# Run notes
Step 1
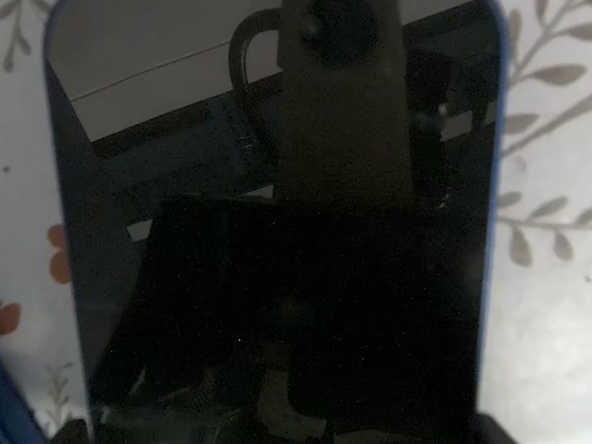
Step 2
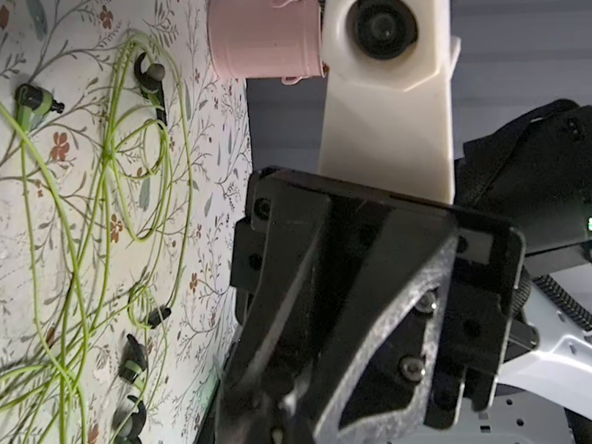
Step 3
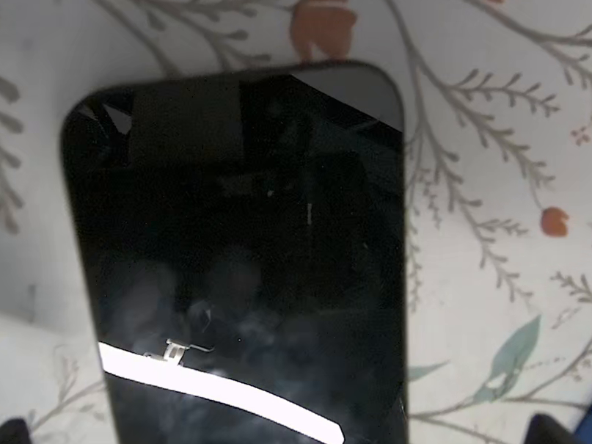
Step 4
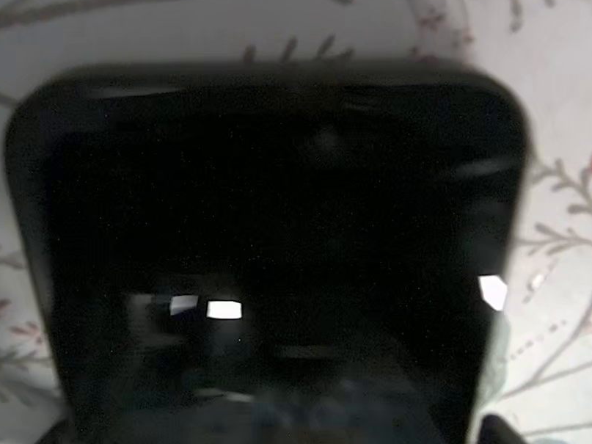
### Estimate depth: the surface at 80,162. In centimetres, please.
6.7

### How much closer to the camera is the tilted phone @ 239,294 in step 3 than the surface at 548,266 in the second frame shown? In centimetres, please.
12.6

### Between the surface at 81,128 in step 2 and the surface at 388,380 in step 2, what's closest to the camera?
surface at 388,380 in step 2

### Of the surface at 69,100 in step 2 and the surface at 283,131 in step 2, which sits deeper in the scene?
surface at 283,131 in step 2

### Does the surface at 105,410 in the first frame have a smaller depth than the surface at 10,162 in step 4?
no

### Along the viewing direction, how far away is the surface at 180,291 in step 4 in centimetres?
7.9

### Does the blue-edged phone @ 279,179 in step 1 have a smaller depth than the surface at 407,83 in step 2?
yes

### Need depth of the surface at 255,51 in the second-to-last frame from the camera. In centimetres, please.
10.3

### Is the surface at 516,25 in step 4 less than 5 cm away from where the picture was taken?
no

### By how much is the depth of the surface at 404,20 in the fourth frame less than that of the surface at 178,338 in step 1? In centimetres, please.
2.4

